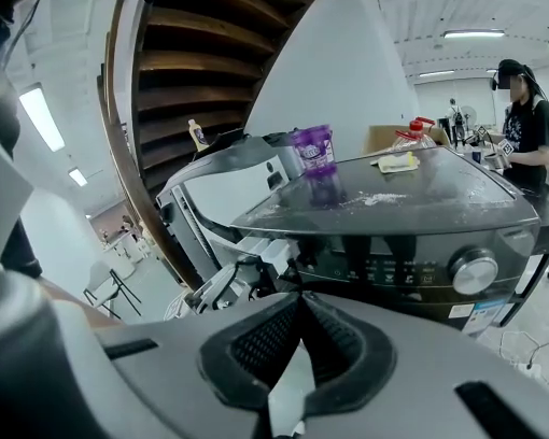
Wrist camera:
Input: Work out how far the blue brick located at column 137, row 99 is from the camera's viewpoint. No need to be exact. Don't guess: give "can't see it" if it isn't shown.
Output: can't see it
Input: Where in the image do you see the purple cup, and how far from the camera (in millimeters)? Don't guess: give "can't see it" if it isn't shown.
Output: column 313, row 147, 549 millimeters
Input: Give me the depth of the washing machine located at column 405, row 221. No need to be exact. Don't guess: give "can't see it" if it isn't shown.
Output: 170 millimeters.
